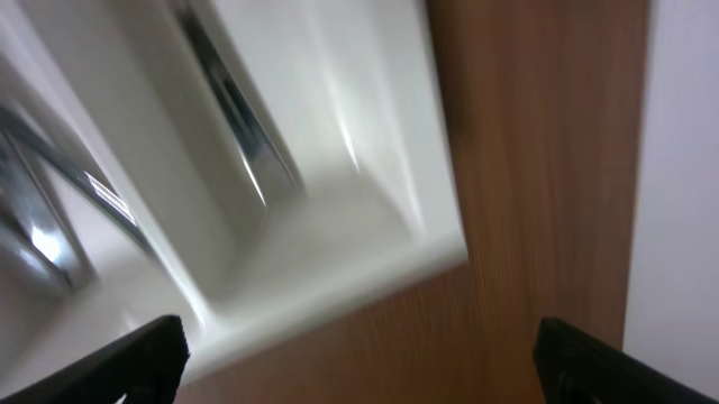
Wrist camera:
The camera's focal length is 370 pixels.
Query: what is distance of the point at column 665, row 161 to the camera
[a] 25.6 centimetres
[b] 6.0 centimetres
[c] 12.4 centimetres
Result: a
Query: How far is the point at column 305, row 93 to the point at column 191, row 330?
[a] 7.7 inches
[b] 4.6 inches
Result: b
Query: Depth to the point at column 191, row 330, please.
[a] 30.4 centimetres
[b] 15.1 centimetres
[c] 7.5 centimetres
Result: b
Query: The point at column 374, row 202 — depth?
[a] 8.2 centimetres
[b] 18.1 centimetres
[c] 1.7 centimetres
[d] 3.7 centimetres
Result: b
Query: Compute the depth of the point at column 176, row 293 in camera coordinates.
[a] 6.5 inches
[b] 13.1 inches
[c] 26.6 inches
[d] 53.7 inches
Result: a
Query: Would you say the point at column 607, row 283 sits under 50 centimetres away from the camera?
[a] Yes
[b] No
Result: a
